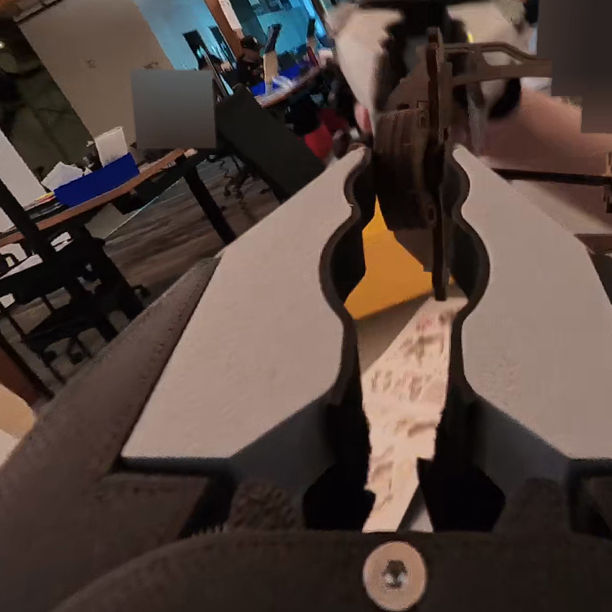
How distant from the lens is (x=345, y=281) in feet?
0.354

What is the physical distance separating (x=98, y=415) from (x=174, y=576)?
27 mm

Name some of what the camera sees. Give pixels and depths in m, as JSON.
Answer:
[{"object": "open instruction booklet", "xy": [410, 392], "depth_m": 0.498}, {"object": "dark brown wooden model", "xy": [406, 169], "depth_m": 0.127}]

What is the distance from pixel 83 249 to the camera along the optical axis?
256.7 centimetres

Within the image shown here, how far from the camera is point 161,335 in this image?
0.088 metres

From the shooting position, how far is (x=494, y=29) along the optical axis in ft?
0.636

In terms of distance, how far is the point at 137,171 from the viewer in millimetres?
2577

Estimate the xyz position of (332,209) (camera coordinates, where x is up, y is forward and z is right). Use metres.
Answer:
(0.020, 0.106, 0.006)

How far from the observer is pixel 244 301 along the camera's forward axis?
0.298ft

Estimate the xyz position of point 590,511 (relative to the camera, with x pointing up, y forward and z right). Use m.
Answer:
(-0.023, 0.061, 0.032)

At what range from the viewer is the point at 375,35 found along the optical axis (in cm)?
20.5

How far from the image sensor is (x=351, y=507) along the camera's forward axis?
0.413 metres
